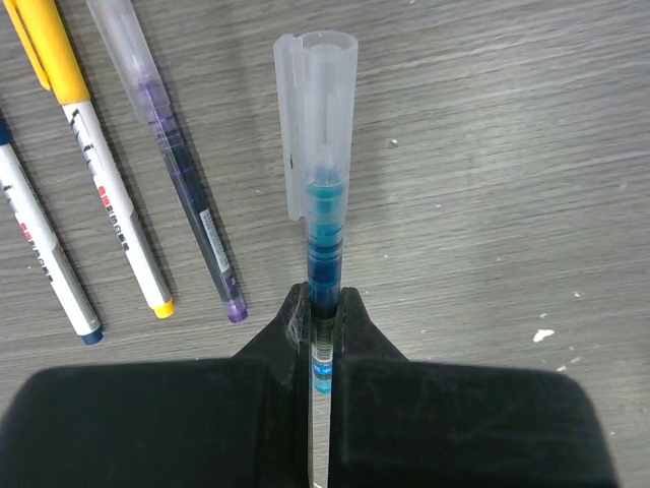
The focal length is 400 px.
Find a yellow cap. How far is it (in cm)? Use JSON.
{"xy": [35, 17], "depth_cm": 13.4}
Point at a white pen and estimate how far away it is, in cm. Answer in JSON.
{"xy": [37, 229], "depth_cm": 17.0}
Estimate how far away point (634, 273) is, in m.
0.190
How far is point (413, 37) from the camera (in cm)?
14.6
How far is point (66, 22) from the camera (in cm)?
14.4
